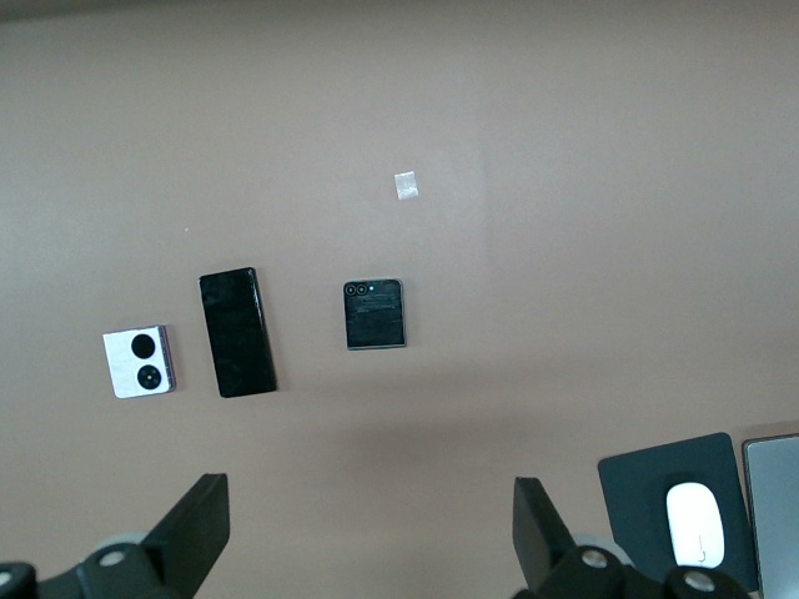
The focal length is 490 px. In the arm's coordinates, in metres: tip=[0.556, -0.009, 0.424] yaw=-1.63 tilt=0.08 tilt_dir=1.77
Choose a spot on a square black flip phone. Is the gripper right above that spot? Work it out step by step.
Square black flip phone: pixel (372, 302)
Spot straight below the gripper: (421, 317)
Offset right in the picture: about -0.058 m
Offset up in the picture: about 0.020 m
Picture right, in the arm's axes = (cos(yaw), sin(yaw)) = (cos(-1.63), sin(-1.63)) = (-0.059, -0.998)
Picture up, in the arm's axes = (-sin(yaw), cos(yaw)) = (0.998, -0.059)
Move = offset right * picture right + offset up * picture up = -0.058 * (-0.059, -0.998) + 0.020 * (0.998, -0.059) = (0.023, 0.057) m
Goal = tip + move = (0.556, -0.009) + (0.023, 0.057) = (0.579, 0.048) m
Length of the move = sqrt(0.023^2 + 0.057^2) = 0.061 m
Lined up (within 0.02 m)? 0.061 >= 0.02, so no
